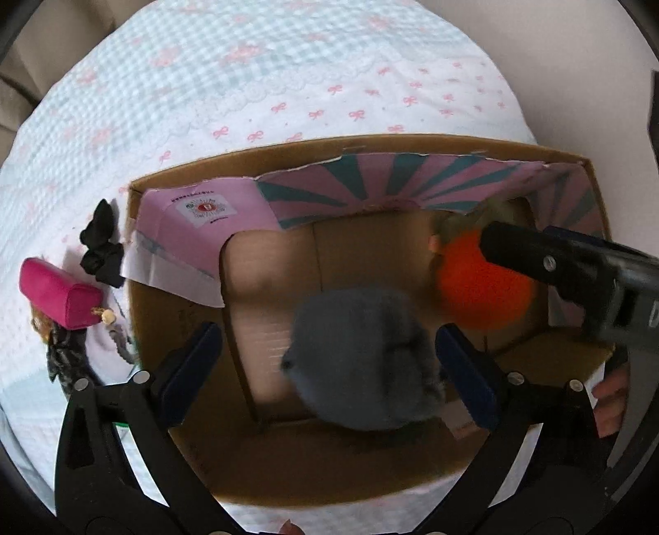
Of the spot at (155, 238) and the spot at (218, 107), which lies nearer to the camera?
A: the spot at (218, 107)
B: the spot at (155, 238)
Answer:
B
What depth would a depth sensor at the camera report for the spot at (291, 159)?
A: 2 in
B: 4 in
C: 1 in
D: 8 in
Answer:
B
Find the depth of the spot at (230, 125).
A: 8 in
B: 17 in
Answer:
A
Estimate how far the spot at (155, 238) lies from the spot at (291, 159) in the physical scene.
A: 1 in
B: 3 in
Answer:
B
which of the spot at (239, 158) and the spot at (424, 291) does the camera see from farther away
A: the spot at (424, 291)
B: the spot at (239, 158)
Answer:
A
Less than 9 in between the lens and the spot at (327, 262)?
A: Yes
B: No
Answer:
A
Next, the distance between the spot at (230, 125) and the spot at (239, 158).
A: 11 in
B: 50 in
C: 24 in
D: 5 in
Answer:
D
